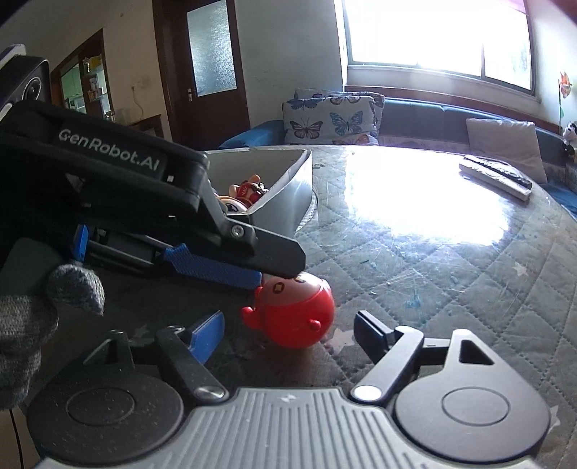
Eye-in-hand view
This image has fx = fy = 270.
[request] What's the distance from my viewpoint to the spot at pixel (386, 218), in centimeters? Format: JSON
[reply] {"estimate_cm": 29.3}
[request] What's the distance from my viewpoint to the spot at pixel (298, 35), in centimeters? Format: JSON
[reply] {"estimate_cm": 152.5}
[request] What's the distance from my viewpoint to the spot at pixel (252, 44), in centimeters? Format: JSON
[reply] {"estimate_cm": 163.1}
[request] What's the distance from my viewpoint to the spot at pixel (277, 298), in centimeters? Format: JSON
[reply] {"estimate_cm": 13.9}
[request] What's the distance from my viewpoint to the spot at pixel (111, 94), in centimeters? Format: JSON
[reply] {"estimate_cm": 211.1}
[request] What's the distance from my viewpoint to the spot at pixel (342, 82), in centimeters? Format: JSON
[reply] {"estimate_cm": 166.9}
